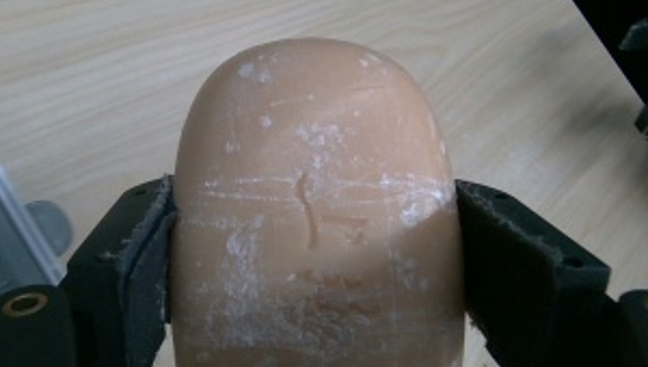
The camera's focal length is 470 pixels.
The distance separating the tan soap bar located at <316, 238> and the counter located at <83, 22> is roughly 20 cm.
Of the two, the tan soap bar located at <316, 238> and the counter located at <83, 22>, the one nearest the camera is the tan soap bar.
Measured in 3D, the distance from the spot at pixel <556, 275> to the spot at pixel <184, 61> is 21 cm.
